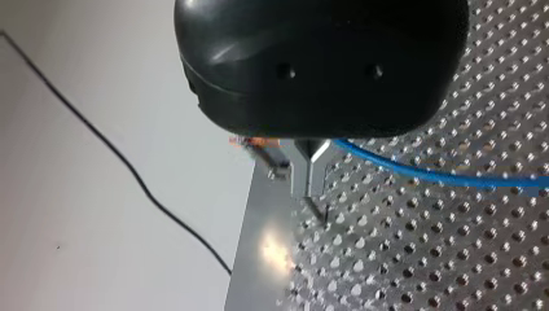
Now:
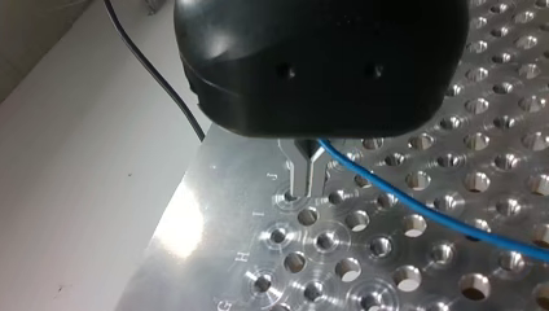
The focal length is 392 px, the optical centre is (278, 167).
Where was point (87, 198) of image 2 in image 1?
[62, 163]
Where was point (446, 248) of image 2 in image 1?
out of view
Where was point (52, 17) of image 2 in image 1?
out of view
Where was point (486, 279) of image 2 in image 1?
out of view
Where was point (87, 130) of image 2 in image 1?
[43, 86]
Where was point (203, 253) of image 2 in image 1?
out of view
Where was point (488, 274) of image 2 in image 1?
out of view
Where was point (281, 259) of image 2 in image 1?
out of view
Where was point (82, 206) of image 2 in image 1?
[59, 172]
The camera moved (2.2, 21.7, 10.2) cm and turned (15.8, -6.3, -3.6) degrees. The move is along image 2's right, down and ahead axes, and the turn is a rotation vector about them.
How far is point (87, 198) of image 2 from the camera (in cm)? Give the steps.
Same point in image 1: (62, 163)
Lens distortion: small
With the camera's turn undone = (62, 163) rotated by (-15.8, 6.3, 3.6) degrees = (107, 259)
Parallax in y = 259 − 198 = 61 px
Pixels from centre = 259 − 167 = 92 px
Depth = (focal length × move down − pixels from centre × move ahead) / parallax = (392 × 21.7 − 92 × 10.2) / 61 = (8506.4 − 938.4) / 61 = 7568 / 61 = 124.1 cm
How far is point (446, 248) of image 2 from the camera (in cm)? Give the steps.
Same point in image 1: out of view, so can't triangulate
Depth by eye ≈ 13.5 cm
